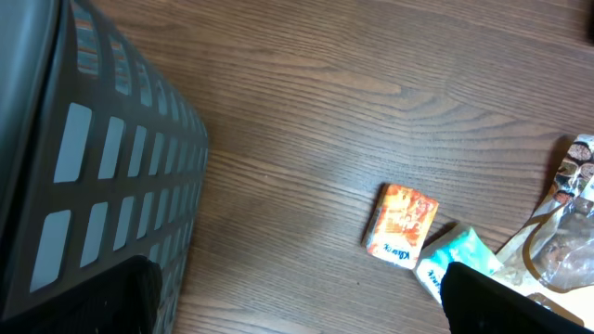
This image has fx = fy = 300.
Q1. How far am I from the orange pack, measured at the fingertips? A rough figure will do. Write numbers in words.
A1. two hundred thirty-six millimetres

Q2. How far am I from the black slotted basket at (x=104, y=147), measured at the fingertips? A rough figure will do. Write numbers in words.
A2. ninety-one millimetres

